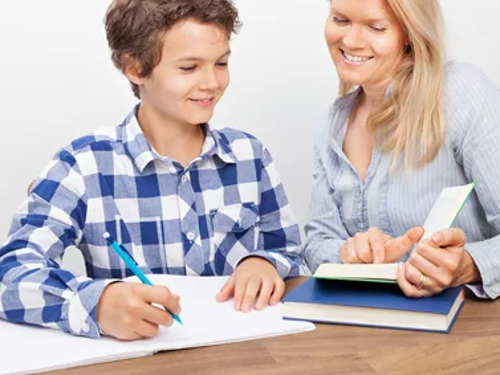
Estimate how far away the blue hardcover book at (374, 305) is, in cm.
122.6
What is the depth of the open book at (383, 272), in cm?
123.7
